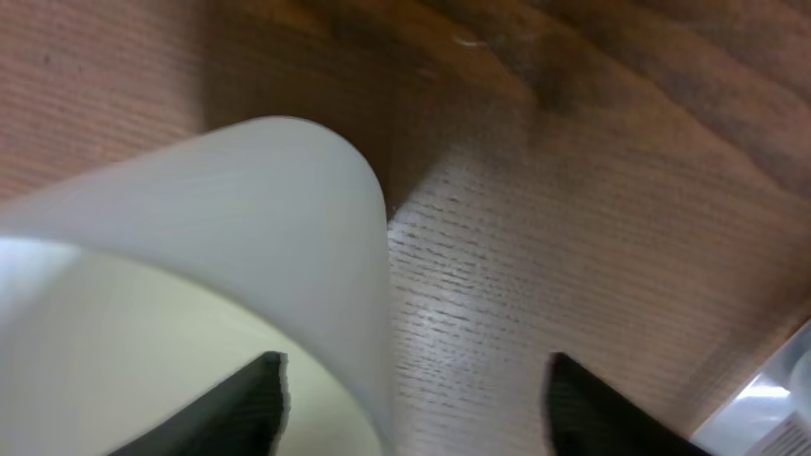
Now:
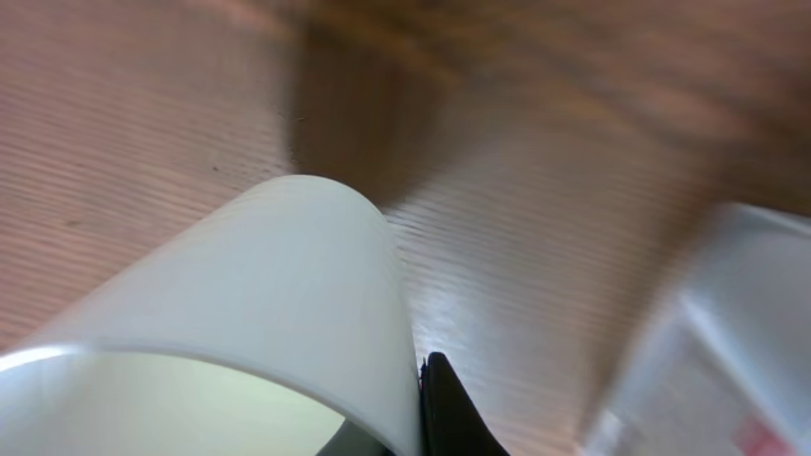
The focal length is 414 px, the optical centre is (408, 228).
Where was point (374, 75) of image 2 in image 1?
[420, 88]
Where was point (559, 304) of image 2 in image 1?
[624, 369]
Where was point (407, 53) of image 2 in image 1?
[469, 60]
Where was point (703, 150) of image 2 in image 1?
out of view
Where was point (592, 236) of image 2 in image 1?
[680, 298]
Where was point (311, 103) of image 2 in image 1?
[330, 121]
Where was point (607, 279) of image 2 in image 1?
[688, 345]
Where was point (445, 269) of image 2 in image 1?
[490, 326]
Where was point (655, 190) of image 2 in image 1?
[774, 249]
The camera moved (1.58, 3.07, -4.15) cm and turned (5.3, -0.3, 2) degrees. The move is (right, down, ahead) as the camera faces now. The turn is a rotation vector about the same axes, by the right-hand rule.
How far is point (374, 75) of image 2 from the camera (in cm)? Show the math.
Same point in image 1: (420, 88)
Lens distortion: small
With the camera's turn undone = (420, 88) rotated by (-5.3, 0.3, -2) degrees = (418, 129)
Shift in y = 129 − 75 = 54 px
Pixels from centre = 129 − 228 = -99 px
Depth = (focal length × move down − pixels from centre × move ahead) ÷ shift = (414 × 3.07 − (-99) × (-4.15)) ÷ 54 = (1270.98 − 410.85) ÷ 54 = 860.13 ÷ 54 = 15.9 cm
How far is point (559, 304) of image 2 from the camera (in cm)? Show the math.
Same point in image 1: (624, 369)
Lens distortion: small
With the camera's turn undone = (624, 369) rotated by (-5.3, 0.3, -2) degrees = (640, 406)
Shift in y = 406 − 304 = 102 px
Pixels from centre = 406 − 228 = 178 px
Depth = (focal length × move down − pixels from centre × move ahead) ÷ shift = (414 × 3.07 − 178 × (-4.15)) ÷ 102 = (1270.98 − (-738.7)) ÷ 102 = 2009.68 ÷ 102 = 19.7 cm
